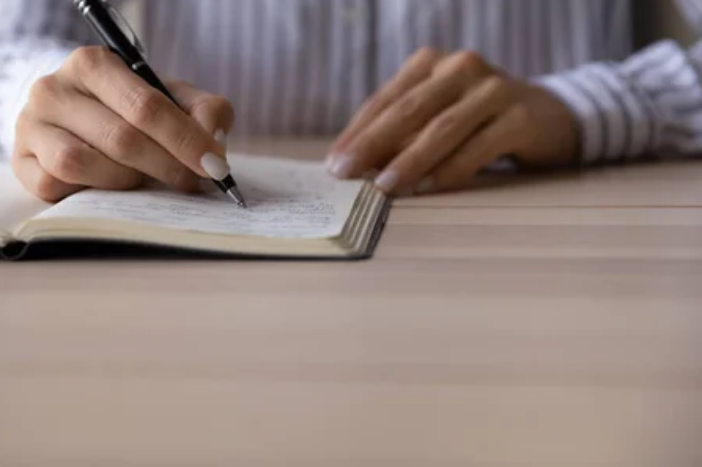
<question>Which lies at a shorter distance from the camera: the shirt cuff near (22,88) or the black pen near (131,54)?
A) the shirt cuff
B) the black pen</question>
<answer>B</answer>
